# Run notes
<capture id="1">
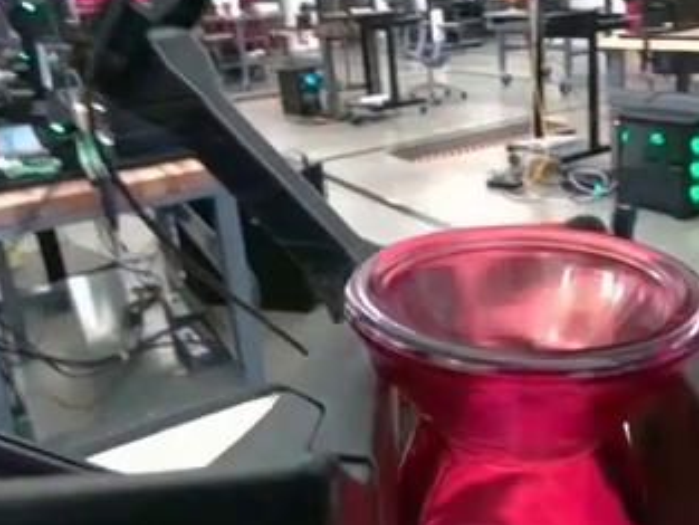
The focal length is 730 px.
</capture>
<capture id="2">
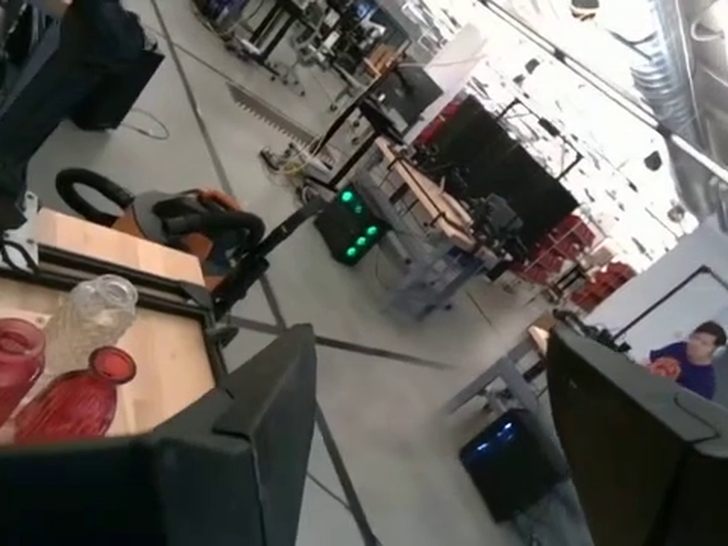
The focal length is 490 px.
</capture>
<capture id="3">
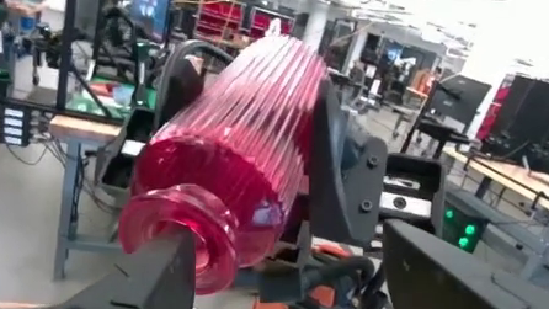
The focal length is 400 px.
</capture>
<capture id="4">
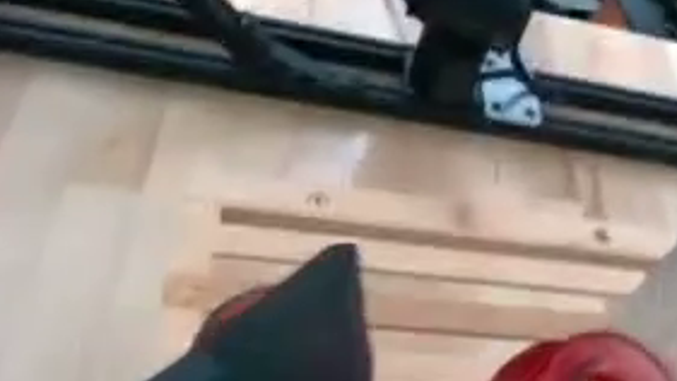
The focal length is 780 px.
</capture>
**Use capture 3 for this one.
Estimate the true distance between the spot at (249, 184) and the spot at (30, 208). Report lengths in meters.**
The spot at (249, 184) and the spot at (30, 208) are 2.76 metres apart.

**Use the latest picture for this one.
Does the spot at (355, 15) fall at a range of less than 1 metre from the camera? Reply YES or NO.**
YES.

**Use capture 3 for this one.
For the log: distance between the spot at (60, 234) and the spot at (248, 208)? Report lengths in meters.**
The distance of the spot at (60, 234) from the spot at (248, 208) is about 2.01 metres.

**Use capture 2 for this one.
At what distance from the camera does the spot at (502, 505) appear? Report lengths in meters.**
The camera is separated from the spot at (502, 505) by 2.73 metres.

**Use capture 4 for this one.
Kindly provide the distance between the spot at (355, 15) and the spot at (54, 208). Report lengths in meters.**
The real-world distance between the spot at (355, 15) and the spot at (54, 208) is approximately 0.30 metres.

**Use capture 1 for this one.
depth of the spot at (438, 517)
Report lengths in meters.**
The z-distance from the camera to the spot at (438, 517) is 0.08 metres.

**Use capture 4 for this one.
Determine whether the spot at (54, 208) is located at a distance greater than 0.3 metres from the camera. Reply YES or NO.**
YES.

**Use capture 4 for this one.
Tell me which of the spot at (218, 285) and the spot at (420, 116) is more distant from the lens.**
Seen from the camera, of the spot at (218, 285) and the spot at (420, 116) the further one is the spot at (420, 116).

